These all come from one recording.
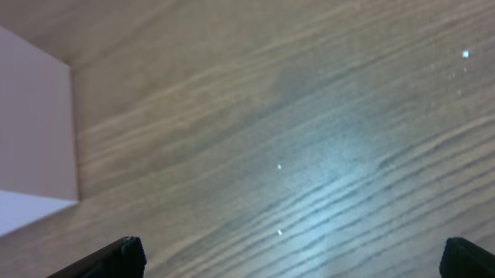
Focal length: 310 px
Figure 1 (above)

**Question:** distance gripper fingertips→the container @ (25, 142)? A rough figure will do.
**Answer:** 0.32 m.

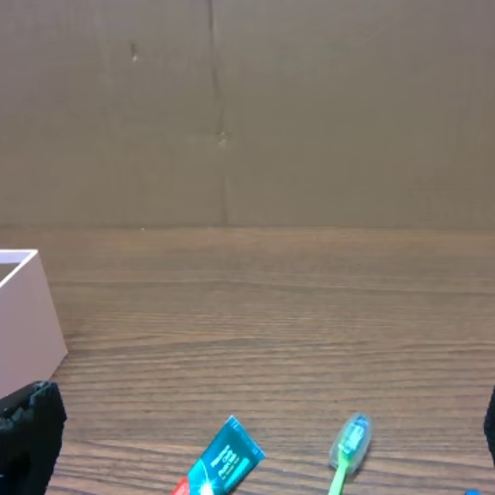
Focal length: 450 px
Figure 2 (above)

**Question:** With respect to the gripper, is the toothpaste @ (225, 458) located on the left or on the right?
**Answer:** Left.

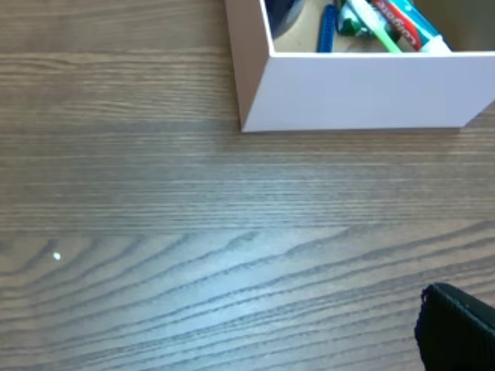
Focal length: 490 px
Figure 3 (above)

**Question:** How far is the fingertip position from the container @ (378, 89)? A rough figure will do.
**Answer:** 0.28 m.

